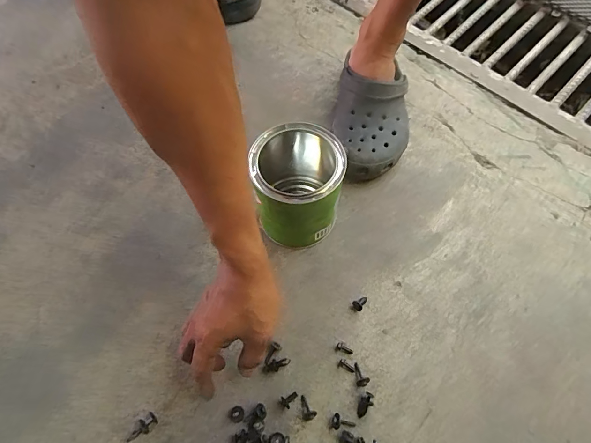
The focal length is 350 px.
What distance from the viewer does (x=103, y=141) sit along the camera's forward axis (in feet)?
1.89

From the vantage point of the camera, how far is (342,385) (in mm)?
413

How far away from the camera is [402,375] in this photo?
0.41 m

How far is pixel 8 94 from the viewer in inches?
24.30

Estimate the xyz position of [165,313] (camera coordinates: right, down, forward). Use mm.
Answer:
(-166, 118, 454)

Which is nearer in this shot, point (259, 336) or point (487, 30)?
point (259, 336)

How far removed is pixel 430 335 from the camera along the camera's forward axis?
43.3 cm

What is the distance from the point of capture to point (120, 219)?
51.5cm

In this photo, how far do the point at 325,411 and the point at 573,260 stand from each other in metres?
0.38

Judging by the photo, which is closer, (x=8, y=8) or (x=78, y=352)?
(x=78, y=352)

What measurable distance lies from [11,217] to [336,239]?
0.47m

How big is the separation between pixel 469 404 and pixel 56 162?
0.67 metres

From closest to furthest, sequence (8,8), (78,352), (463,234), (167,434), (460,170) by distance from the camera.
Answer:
(167,434), (78,352), (463,234), (460,170), (8,8)

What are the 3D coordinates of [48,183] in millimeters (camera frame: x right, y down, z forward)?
(-379, -58, 542)

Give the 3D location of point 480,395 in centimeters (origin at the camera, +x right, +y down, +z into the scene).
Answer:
(21.2, 20.0, 40.7)

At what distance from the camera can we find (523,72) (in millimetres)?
693

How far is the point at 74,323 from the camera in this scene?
0.46 meters

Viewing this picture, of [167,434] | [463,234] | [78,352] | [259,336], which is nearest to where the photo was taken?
[259,336]

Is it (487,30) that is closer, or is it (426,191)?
(426,191)

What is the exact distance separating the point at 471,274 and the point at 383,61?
320 millimetres

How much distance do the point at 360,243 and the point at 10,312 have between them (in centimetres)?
46.9

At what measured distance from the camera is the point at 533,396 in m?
0.40

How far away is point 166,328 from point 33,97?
0.49 m
